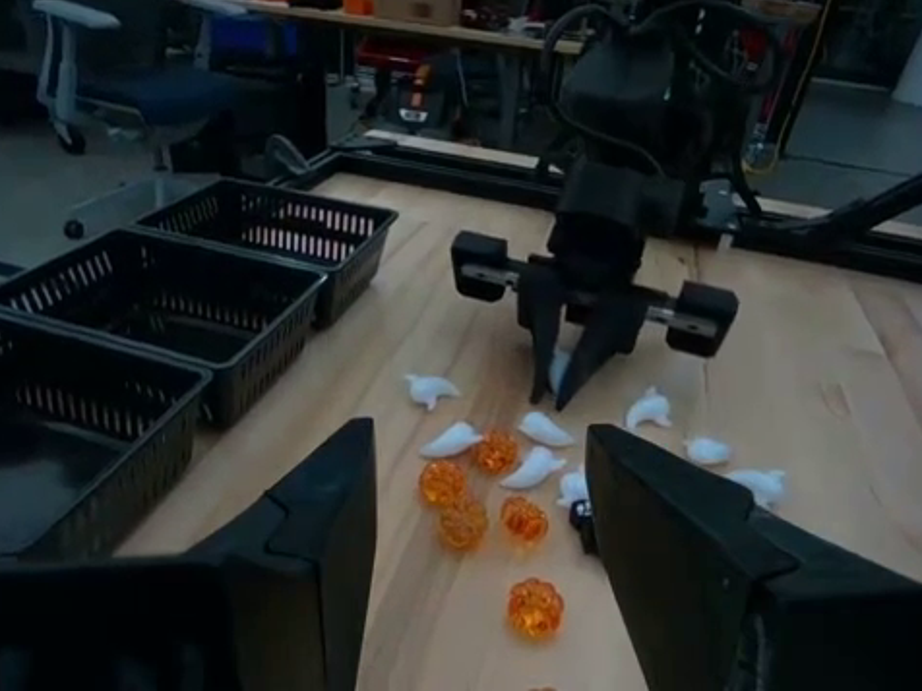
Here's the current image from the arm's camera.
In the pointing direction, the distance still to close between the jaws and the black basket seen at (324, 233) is 0.384 meters.
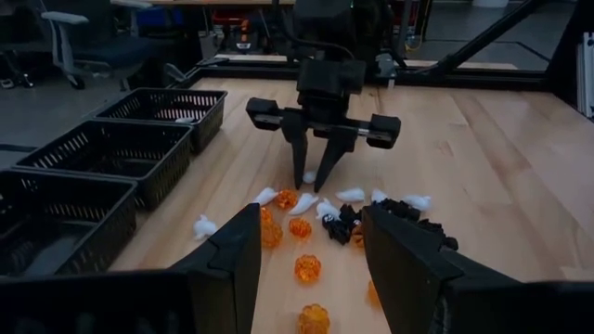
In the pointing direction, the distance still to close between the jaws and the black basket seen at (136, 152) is 0.289 meters.
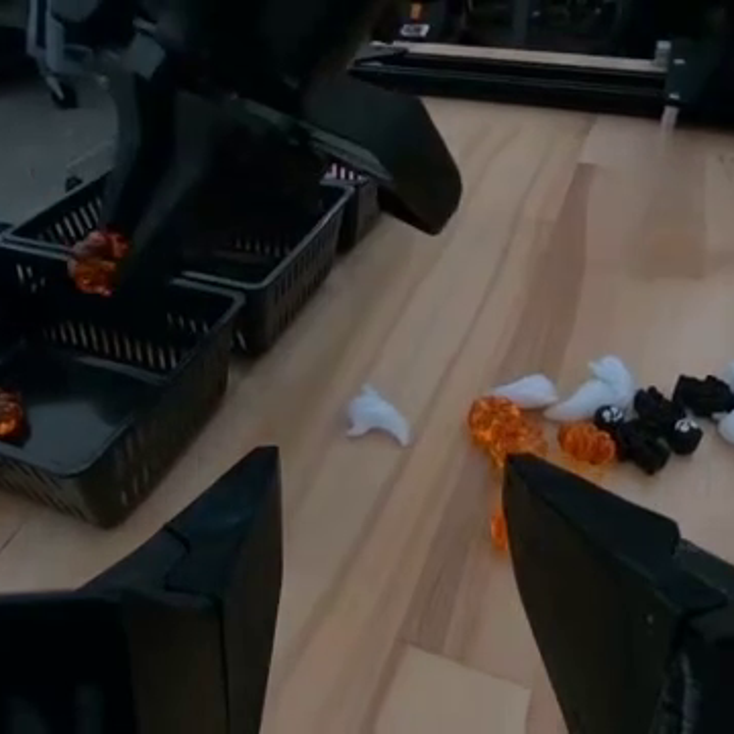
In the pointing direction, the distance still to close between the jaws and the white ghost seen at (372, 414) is 0.170 meters.
